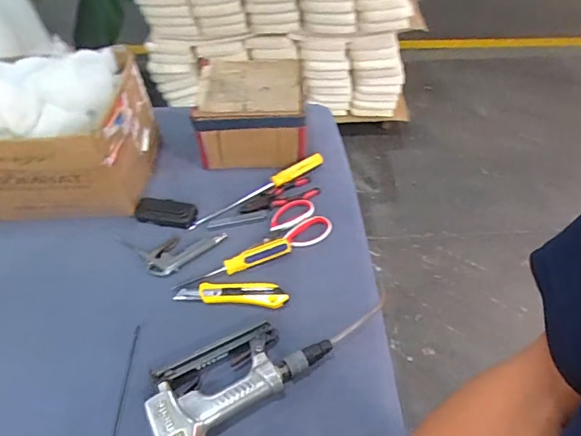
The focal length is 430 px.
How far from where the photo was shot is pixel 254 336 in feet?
2.03

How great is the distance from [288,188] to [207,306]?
28.7 centimetres

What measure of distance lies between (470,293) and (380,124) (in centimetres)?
97.0

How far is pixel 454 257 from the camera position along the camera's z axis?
1.65 m

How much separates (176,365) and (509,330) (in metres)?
1.27

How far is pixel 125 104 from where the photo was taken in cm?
75.7

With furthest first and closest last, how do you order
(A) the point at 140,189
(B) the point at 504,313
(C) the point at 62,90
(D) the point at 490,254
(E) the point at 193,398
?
(D) the point at 490,254 → (B) the point at 504,313 → (A) the point at 140,189 → (C) the point at 62,90 → (E) the point at 193,398

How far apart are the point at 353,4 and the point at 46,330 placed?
1535mm

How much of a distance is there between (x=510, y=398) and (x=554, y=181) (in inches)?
73.61

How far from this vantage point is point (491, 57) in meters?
2.55

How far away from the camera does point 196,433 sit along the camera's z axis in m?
0.52

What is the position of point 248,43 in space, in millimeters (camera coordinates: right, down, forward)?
(-186, -772, 1888)

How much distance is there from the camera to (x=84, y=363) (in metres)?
0.62

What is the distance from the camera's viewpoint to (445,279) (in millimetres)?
1574

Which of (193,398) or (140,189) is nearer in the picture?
(193,398)

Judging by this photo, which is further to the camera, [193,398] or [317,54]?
[317,54]

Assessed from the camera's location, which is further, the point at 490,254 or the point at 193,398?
the point at 490,254

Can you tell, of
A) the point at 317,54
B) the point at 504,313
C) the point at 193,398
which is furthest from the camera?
the point at 317,54

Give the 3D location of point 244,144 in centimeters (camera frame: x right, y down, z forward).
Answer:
(-9.4, -15.0, 87.2)

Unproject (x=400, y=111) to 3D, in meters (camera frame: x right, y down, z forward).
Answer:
(0.531, -0.512, 2.058)

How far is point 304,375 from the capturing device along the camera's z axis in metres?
0.60

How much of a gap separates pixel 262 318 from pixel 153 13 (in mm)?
1646

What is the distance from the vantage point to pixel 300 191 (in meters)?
0.83
